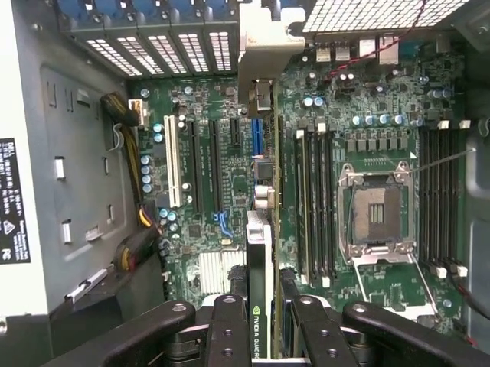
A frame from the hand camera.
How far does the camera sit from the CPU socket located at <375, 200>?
29.8 cm.
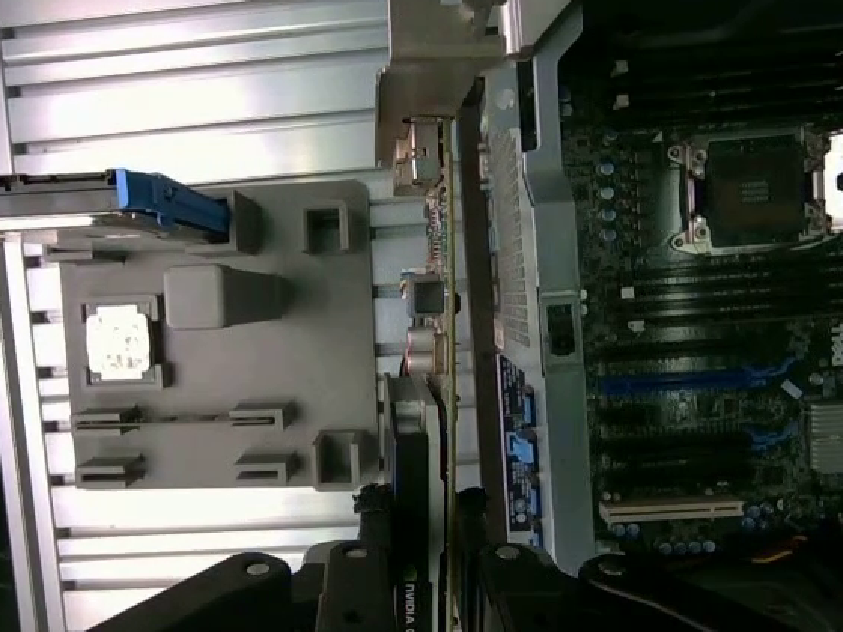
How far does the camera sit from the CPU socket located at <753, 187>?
36.5 cm.
